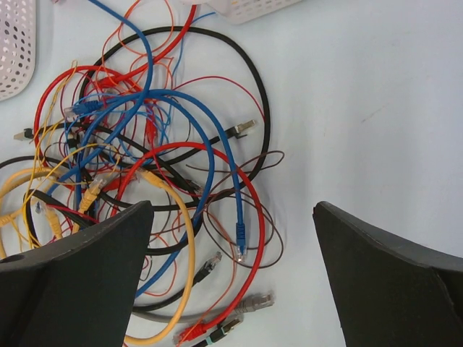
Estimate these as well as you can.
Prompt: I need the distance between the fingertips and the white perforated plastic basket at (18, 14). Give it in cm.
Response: 43.3

